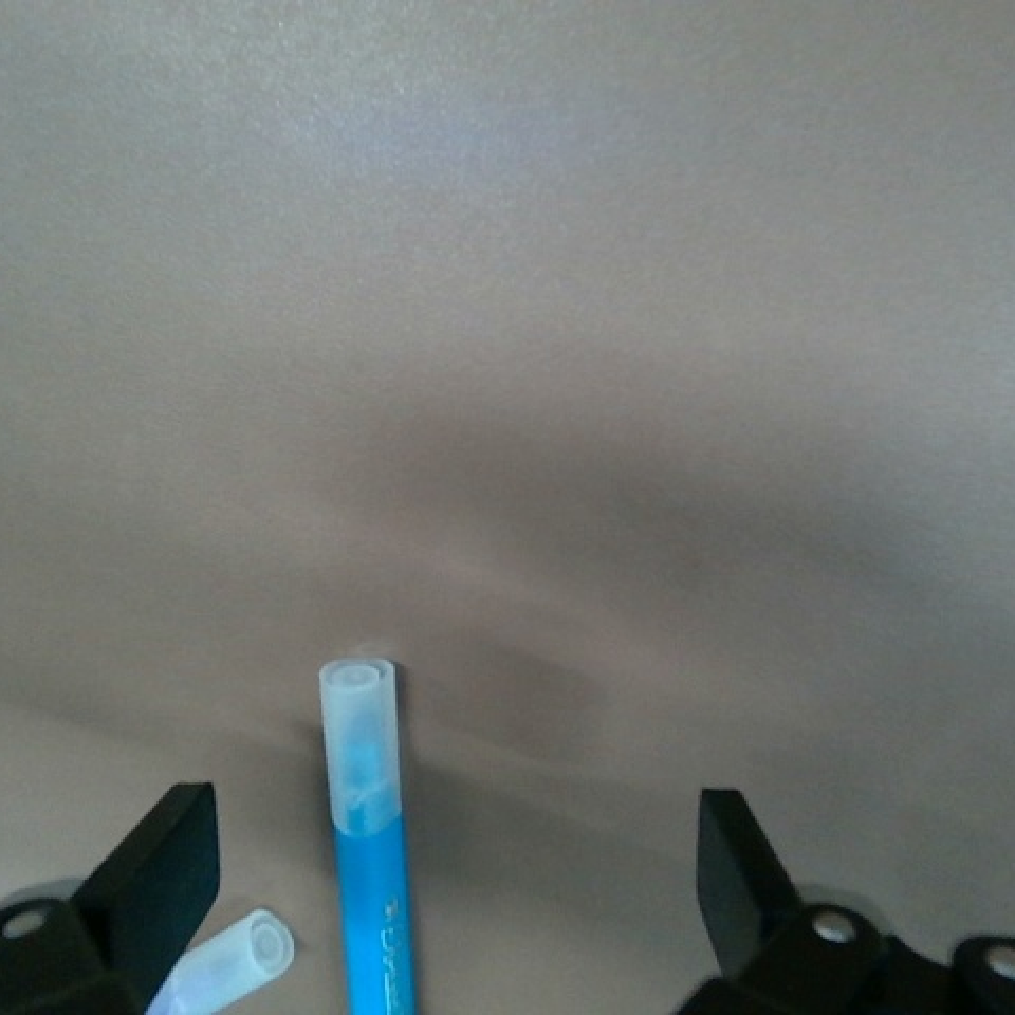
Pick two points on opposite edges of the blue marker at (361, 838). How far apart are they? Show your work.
Real size: about 1.5 cm
Opposite edges: (336, 840), (405, 835)
Size in the image = sqrt((405 - 336)^2 + (840 - 835)^2) = 69 px
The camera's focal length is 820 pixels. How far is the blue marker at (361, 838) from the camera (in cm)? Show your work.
Depth = focal length * real size / size in the image = 820 * 1.5 / 69 = 17.8 cm
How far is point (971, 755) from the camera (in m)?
0.17
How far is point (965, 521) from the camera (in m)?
0.16
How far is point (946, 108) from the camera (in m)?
0.14
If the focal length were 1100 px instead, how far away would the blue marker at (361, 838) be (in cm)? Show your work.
Depth = focal length * real size / size in the image = 1100 * 1.5 / 69 = 23.9 cm
